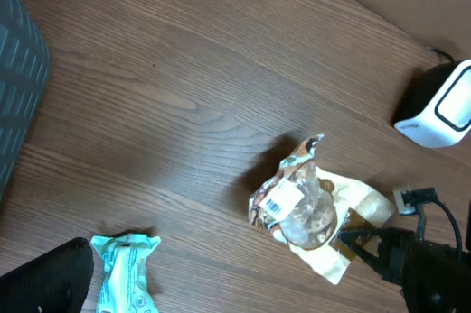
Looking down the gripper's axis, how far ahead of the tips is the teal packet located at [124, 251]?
Looks like 0.183 m.

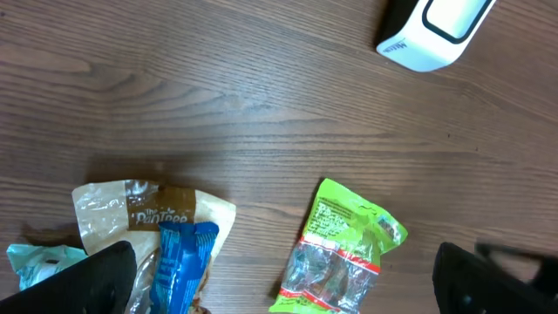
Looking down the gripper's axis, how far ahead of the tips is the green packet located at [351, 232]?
Looks like 0.235 m.

